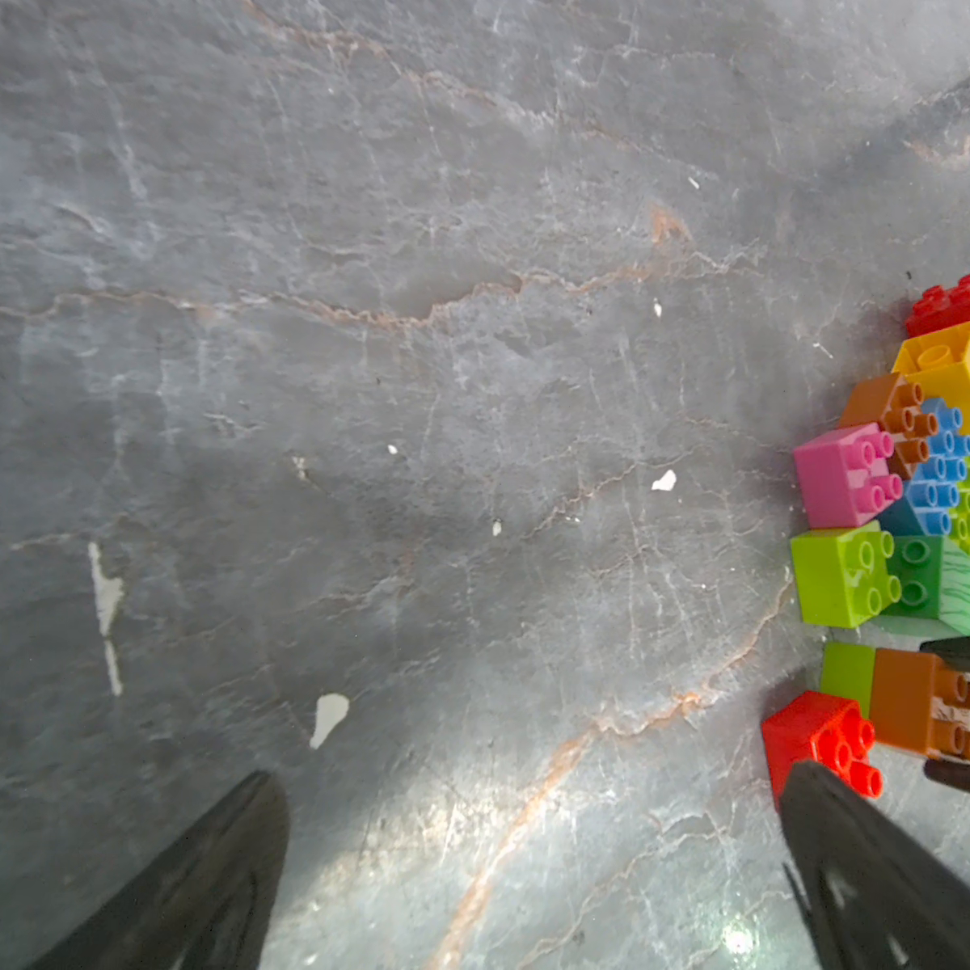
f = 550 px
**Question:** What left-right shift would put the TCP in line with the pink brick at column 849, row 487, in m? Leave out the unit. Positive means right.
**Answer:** 0.12

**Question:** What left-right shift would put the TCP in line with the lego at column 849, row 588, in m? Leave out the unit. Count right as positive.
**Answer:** 0.12

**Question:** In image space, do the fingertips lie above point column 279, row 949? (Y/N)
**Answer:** Y

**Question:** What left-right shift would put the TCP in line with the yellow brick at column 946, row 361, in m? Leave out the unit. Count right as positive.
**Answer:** 0.20

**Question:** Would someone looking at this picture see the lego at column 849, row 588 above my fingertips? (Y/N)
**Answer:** Y

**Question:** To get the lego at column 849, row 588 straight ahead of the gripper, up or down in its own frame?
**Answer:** down

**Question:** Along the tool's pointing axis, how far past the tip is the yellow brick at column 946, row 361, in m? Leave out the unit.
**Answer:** 0.19

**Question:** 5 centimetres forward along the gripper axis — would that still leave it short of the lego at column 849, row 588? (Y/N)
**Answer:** Y

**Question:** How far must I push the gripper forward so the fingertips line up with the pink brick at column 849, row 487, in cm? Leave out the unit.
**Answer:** 12

